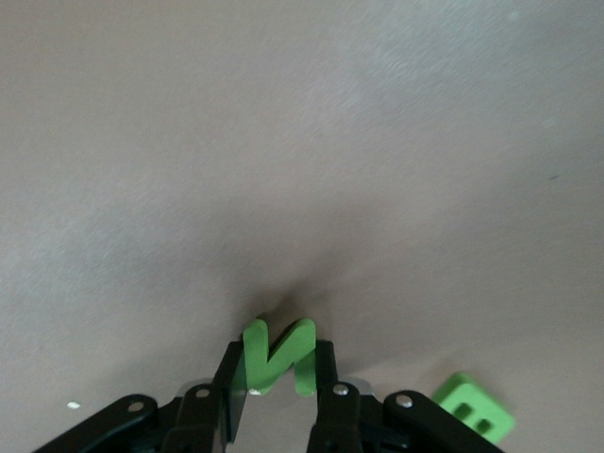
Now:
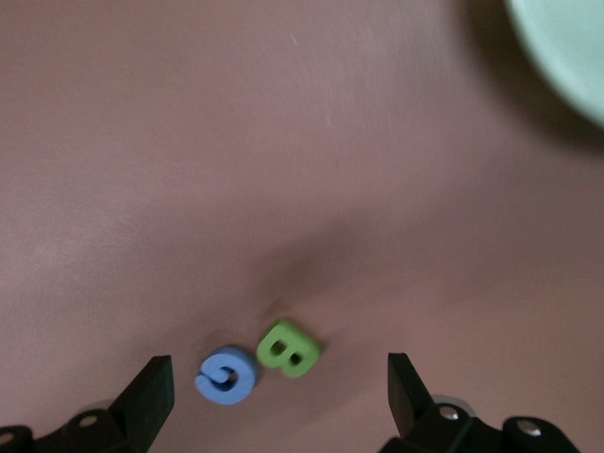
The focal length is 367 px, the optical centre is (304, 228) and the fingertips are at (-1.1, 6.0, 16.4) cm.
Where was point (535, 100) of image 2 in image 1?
out of view
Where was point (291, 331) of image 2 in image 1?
[479, 393]
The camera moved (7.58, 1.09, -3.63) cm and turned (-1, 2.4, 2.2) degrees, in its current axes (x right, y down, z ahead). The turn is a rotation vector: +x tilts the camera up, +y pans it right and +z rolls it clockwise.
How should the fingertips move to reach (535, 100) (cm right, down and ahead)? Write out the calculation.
Match in image 1: out of view, so can't triangulate
Depth by eye ≈ 18.2 cm
Right of the camera ≈ 11.6 cm
Down from the camera ≈ -6.4 cm
From the fingertips = (right, down, depth) - fingertips = (11.6, -6.4, 18.2) - (-1.1, 6.0, 16.4) = (12.7, -12.4, 1.8) cm
Is that point where the fingertips would close? no
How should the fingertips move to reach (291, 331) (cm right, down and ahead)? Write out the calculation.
Match in image 1: (479, 393)
Lens distortion: small
With the camera's turn undone = (479, 393) rotated by (1, -2.4, -2.2) degrees = (465, 376)
Parallax in x = 465 - 291 = 174 px
Pixels from centre = 465 - 304 = 161 px
Depth = (focal length × move right - pixels from centre × move ahead) / parallax = (367 × 7.58 - 161 × (-3.63)) / 174 = (2781.86 - (-584.43)) / 174 = 3366.29 / 174 = 19.3 cm
Right of the camera = (x - centre x) × depth / focal length = (291 - 304) × 19.3 / 367 = -0.7 cm
Down from the camera = (y - centre y) × depth / focal length = (331 - 228) × 19.3 / 367 = 5.4 cm
From the fingertips = (right, down, depth) - fingertips = (-0.7, 5.4, 19.3) - (-1.1, 6.0, 16.4) = (0.4, -0.6, 2.9) cm
Is that point where the fingertips would close? no
